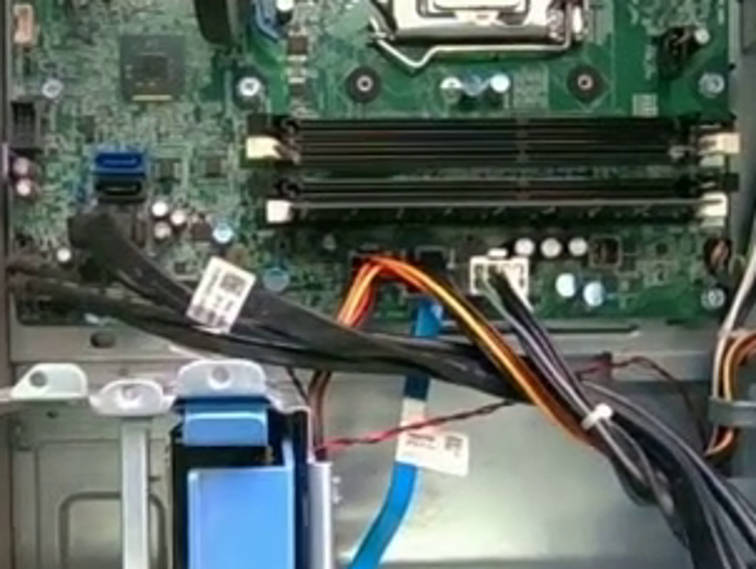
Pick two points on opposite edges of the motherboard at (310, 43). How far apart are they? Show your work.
Actual size ≈ 24.3 cm
Endpoints: (8, 43), (727, 43)
Size in the image = 727 - 8 = 719 px
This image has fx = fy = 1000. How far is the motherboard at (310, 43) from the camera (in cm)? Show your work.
Distance from the camera = focal length * actual size / size in the image = 1000 * 24.3 / 719 = 33.8 cm
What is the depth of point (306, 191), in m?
0.323
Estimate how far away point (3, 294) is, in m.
0.331
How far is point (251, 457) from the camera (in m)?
0.203
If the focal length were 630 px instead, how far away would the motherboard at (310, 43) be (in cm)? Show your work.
Distance from the camera = focal length * actual size / size in the image = 630 * 24.3 / 719 = 21.3 cm
